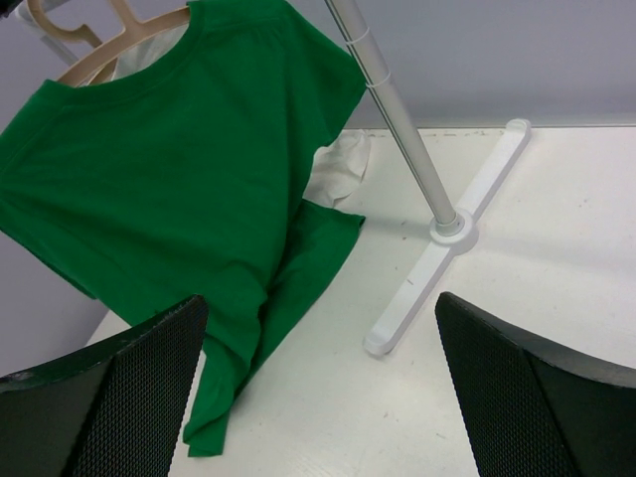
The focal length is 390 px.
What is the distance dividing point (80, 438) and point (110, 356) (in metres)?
0.019

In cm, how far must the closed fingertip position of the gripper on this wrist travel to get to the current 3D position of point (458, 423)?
32.7

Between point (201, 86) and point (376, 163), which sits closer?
point (201, 86)

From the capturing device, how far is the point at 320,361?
0.511 meters

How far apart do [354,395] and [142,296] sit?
0.903 feet

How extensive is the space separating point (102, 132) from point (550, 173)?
0.523 m

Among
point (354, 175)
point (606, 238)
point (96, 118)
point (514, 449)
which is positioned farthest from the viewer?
point (354, 175)

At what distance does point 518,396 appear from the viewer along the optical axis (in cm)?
8.6

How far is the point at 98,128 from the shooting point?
39.0 centimetres

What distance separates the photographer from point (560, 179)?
48.4cm

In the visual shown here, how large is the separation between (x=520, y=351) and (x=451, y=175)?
0.516 m

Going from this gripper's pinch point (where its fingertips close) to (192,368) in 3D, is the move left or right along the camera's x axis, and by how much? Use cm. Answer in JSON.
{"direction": "left", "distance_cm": 4.3}

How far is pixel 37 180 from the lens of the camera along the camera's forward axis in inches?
14.27

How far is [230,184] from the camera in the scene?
0.508 meters

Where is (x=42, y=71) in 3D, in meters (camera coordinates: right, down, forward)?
(-0.508, -0.311, 0.691)

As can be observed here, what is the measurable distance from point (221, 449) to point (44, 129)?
422mm

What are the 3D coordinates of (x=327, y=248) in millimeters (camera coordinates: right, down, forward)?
(2, 6, 591)

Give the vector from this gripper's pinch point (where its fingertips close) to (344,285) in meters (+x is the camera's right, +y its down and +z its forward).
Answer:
(0.027, 0.040, 0.407)

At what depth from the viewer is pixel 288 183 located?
572 mm

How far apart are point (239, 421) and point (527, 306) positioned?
0.387 m

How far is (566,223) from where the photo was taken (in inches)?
17.76

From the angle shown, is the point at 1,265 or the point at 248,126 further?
the point at 1,265

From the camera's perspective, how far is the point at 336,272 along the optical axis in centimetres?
57.5

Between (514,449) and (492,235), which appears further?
(492,235)

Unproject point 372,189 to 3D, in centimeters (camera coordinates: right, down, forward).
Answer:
(7.4, -8.9, 62.8)

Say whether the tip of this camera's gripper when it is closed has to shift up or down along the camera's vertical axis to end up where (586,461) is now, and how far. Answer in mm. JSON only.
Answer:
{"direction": "down", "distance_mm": 18}

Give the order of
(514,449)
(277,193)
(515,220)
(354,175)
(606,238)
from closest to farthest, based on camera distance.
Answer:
1. (514,449)
2. (606,238)
3. (515,220)
4. (277,193)
5. (354,175)
